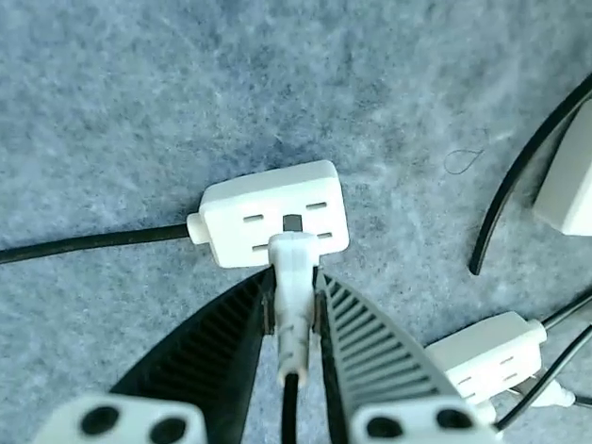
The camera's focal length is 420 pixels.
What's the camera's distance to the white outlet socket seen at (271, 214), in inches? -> 6.6
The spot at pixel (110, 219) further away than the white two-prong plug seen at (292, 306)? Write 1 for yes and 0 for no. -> 1
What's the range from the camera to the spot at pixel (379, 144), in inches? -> 7.2
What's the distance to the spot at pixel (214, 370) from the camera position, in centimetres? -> 9.1
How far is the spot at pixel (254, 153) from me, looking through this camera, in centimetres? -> 17.1
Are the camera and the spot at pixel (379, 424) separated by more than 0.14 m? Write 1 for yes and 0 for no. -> 0
